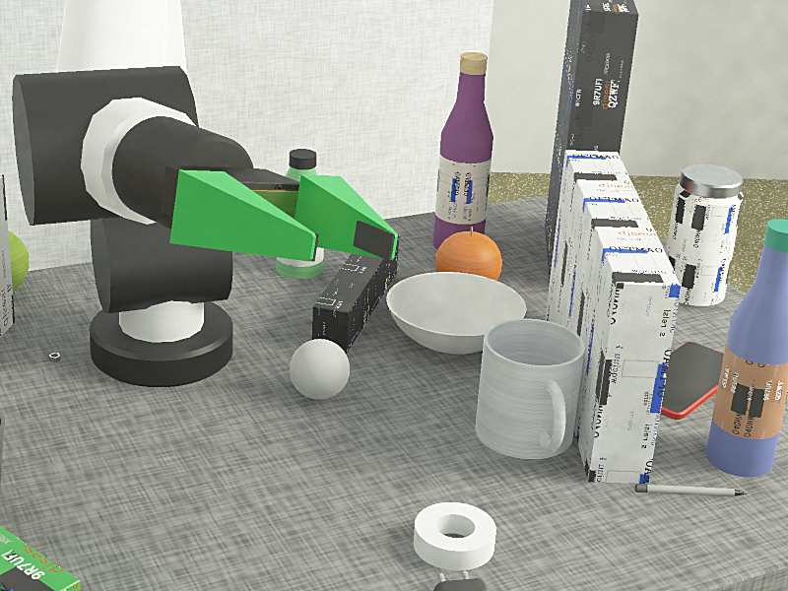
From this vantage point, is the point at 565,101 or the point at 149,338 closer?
the point at 149,338

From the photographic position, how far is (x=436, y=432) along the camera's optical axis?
50.15 inches

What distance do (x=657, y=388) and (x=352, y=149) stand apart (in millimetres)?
910

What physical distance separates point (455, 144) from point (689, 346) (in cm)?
34.9

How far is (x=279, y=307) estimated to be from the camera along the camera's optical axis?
1478mm

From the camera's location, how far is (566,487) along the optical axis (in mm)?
1207

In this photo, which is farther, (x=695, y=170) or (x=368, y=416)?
(x=695, y=170)

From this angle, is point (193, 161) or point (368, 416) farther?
point (368, 416)

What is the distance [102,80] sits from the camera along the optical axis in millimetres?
959

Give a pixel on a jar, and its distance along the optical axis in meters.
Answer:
[703,232], 1.487 meters

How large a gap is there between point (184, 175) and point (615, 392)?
50.3 centimetres

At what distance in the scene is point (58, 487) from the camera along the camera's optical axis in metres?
1.164

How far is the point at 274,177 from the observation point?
0.881 meters

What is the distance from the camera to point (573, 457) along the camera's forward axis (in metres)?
1.250

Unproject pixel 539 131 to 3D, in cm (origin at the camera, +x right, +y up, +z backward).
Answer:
(40.1, 45.2, -383.5)

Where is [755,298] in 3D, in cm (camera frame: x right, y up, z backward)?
(30.7, -0.3, -117.9)

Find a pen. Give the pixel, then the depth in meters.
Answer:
[688, 491], 1.203 meters

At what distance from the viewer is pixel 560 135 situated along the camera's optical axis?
5.150 ft

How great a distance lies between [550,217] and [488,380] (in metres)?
0.445
